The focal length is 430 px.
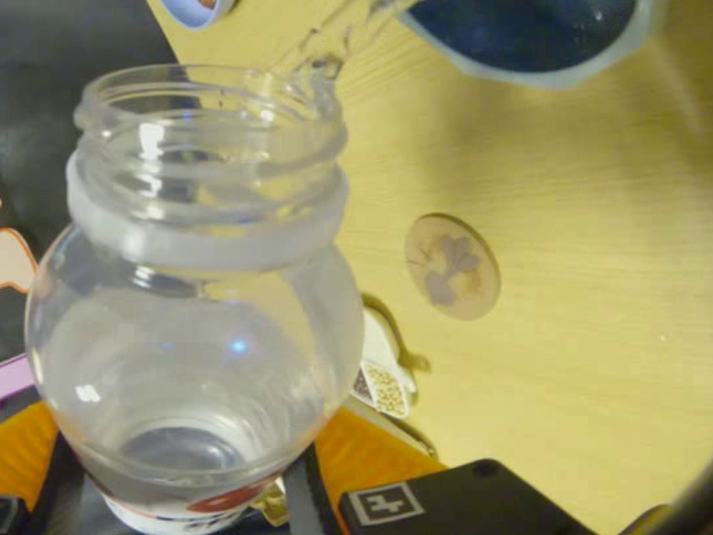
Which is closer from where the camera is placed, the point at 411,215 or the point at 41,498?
the point at 41,498

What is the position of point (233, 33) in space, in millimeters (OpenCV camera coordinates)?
(-106, -275, 370)

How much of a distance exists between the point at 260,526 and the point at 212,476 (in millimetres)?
918

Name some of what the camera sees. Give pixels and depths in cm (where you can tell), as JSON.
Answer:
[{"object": "yellow wooden table", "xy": [625, 285]}, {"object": "bottle", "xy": [193, 297], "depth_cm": 7.2}, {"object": "small round coaster", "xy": [451, 266], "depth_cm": 33.4}]

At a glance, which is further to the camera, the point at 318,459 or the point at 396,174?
the point at 396,174

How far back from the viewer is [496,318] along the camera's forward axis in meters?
0.32

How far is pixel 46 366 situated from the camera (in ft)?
0.23

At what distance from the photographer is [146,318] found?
70 mm

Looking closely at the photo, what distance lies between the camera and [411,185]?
12.80 inches

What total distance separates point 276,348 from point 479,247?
247 mm

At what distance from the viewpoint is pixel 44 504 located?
0.213 ft

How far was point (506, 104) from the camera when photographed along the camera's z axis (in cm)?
22.1

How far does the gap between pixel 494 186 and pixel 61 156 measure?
0.61m

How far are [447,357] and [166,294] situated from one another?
36.0 cm

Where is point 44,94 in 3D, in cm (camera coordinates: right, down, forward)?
(-46.4, -31.3, 48.7)

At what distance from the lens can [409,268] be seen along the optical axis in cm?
37.8

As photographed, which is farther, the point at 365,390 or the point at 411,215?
the point at 365,390

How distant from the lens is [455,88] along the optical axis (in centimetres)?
24.2
